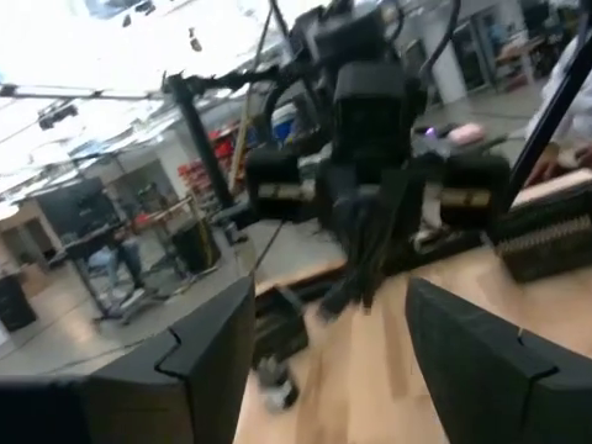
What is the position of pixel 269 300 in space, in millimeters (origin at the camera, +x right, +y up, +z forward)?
(-42, -125, 637)

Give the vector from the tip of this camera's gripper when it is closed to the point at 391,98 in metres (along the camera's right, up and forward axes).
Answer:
(0.058, 0.109, 0.177)

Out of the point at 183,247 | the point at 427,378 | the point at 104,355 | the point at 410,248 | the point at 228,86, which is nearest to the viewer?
the point at 427,378

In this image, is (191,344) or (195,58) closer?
(191,344)

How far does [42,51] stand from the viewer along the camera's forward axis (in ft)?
11.709

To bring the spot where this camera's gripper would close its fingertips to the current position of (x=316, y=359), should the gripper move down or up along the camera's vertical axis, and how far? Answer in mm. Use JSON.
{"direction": "down", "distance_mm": 146}

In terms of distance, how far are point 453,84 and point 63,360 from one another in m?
4.659

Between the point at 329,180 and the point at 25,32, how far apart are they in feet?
14.124

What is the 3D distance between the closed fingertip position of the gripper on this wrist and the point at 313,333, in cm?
45.1

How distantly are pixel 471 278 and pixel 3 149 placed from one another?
5011 mm

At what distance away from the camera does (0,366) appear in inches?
146.53

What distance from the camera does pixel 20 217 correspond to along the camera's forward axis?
4.381 meters

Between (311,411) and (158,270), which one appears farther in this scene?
(158,270)

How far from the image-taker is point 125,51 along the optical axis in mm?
3838

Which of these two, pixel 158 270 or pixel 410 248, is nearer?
pixel 410 248

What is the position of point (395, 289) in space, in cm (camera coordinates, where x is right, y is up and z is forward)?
(14.0, -9.5, 56.2)

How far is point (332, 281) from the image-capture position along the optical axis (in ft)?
2.175

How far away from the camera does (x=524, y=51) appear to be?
4323 mm

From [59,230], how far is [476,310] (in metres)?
3.797

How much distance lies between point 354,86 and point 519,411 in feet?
0.873

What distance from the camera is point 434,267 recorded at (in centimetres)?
57.2

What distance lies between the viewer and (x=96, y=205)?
135.78 inches

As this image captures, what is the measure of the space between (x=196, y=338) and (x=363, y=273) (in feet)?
0.611

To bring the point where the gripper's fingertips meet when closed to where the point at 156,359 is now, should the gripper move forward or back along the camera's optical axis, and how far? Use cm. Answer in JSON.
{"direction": "back", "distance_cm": 4.7}

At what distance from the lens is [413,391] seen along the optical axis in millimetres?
365

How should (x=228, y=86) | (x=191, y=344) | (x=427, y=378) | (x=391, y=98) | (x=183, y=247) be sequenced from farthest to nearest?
1. (x=183, y=247)
2. (x=228, y=86)
3. (x=391, y=98)
4. (x=427, y=378)
5. (x=191, y=344)

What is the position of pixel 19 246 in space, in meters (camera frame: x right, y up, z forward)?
(-3.086, -0.268, 4.412)
